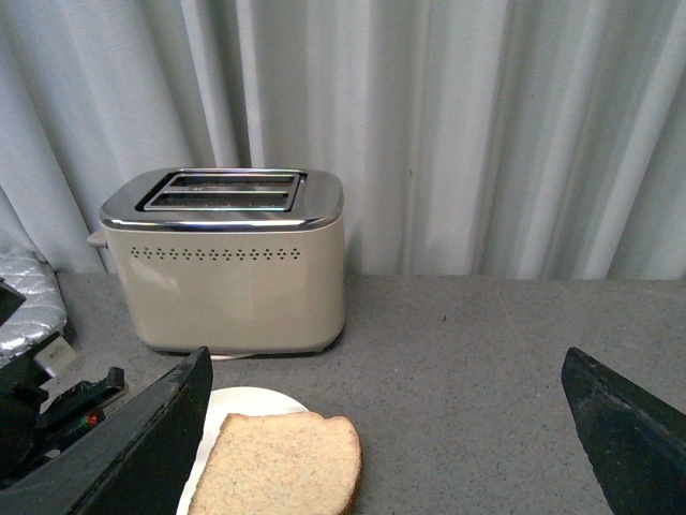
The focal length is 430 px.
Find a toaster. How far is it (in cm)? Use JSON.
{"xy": [230, 274], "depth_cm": 43.3}
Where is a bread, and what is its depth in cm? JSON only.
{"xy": [281, 464], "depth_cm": 36.1}
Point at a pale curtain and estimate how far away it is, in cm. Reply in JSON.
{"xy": [450, 129], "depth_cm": 57.0}
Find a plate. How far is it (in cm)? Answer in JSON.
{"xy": [227, 405], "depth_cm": 43.5}
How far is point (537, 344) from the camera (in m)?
0.524
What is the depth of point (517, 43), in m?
0.527
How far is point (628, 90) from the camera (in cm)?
54.3
